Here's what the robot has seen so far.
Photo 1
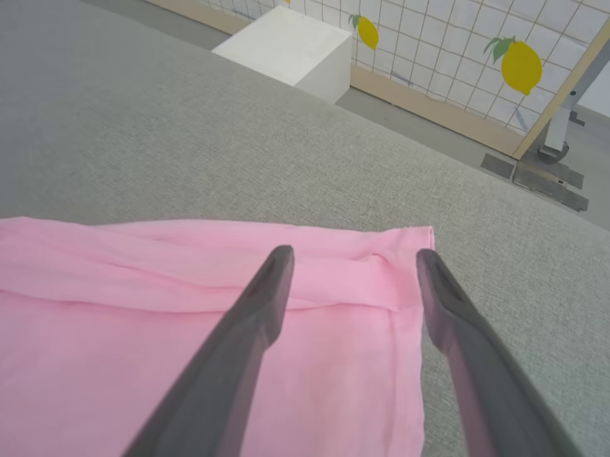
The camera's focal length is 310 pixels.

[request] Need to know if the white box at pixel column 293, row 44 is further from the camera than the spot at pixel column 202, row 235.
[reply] Yes.
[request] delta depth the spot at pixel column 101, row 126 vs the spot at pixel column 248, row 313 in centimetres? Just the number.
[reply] 19.5
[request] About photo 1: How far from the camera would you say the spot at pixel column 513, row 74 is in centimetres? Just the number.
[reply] 55.7
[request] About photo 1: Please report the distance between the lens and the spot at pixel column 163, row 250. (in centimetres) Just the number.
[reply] 19.0
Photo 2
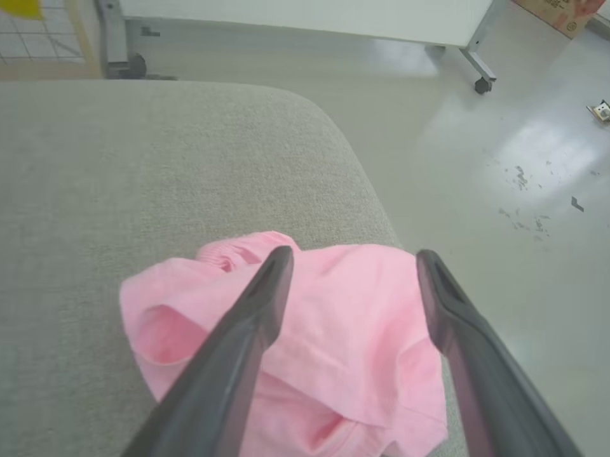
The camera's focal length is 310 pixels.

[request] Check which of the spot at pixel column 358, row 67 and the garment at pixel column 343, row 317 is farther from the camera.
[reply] spot at pixel column 358, row 67
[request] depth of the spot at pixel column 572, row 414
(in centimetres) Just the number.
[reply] 58.4
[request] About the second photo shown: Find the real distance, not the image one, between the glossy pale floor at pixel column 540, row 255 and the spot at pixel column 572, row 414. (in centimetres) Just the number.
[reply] 38.6
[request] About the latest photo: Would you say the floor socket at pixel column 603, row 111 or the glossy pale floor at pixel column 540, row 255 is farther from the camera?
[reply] floor socket
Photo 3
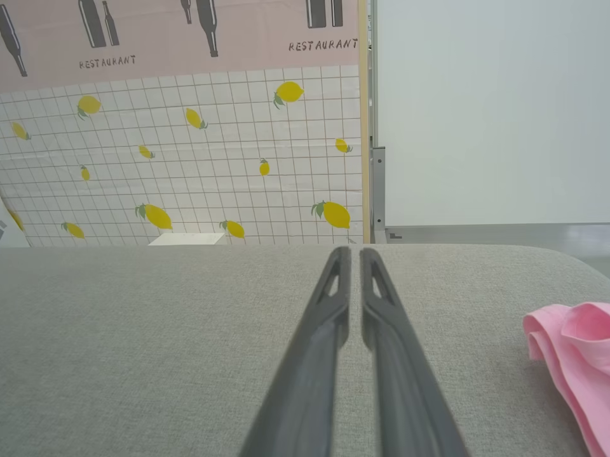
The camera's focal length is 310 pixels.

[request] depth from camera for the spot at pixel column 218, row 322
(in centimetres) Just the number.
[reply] 32.2
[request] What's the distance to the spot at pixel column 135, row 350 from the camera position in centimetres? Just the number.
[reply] 30.1
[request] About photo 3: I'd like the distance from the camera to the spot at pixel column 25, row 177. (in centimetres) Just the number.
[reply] 112.9
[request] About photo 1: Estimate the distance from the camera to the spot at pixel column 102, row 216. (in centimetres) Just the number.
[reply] 22.9
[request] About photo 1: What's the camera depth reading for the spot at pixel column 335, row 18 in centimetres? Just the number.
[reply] 71.4
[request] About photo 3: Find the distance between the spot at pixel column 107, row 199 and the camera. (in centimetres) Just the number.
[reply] 110.1
